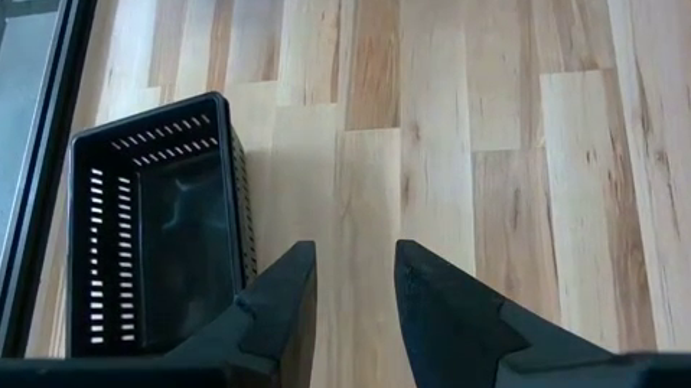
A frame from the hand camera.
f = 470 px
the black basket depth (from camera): 12.7 inches
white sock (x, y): not found
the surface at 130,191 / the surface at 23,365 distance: 12.5 inches
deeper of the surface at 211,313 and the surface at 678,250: the surface at 211,313
